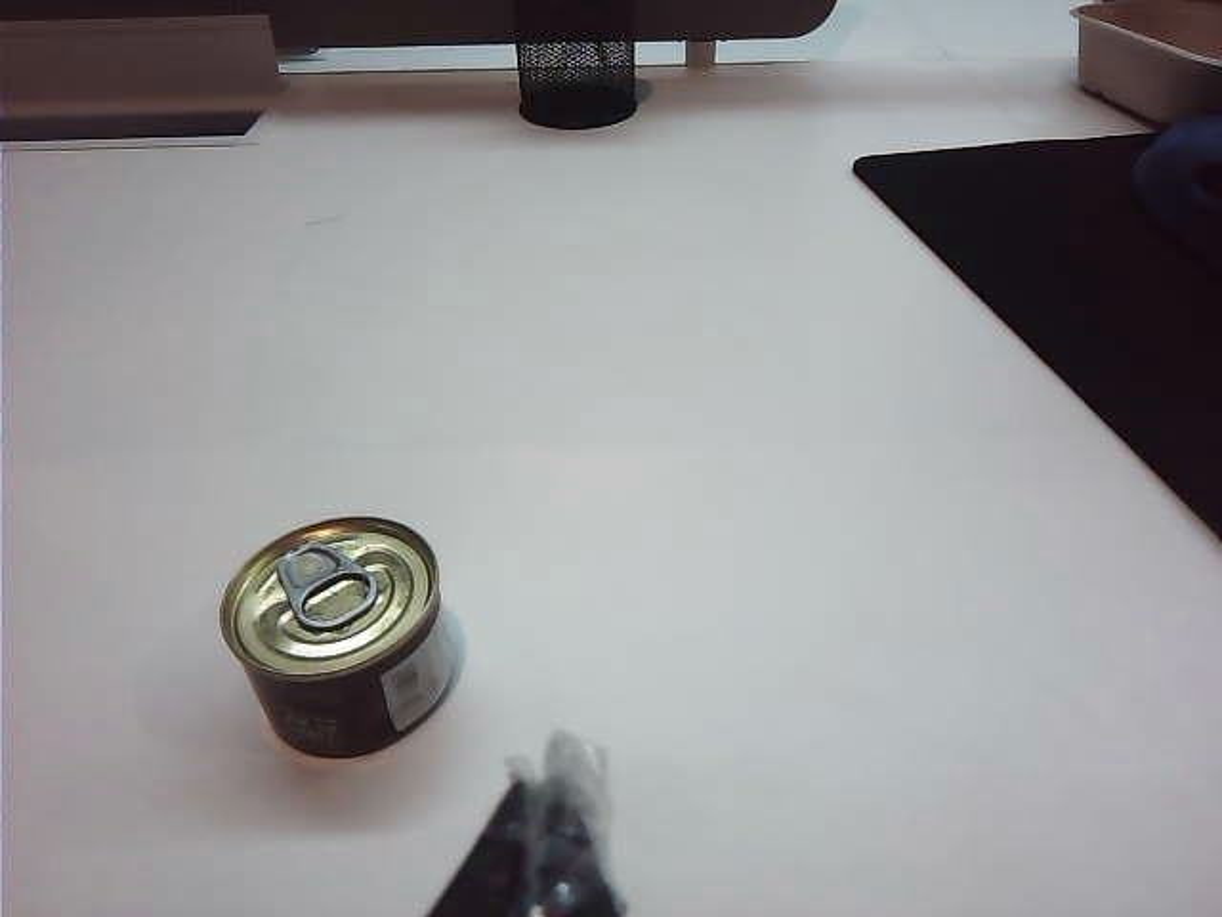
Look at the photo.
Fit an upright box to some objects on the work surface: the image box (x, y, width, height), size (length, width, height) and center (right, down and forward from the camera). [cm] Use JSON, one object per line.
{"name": "small tin can", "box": [220, 518, 236, 240], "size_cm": [5.3, 5.2, 3.6], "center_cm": [-7.1, 4.9, 23.6]}

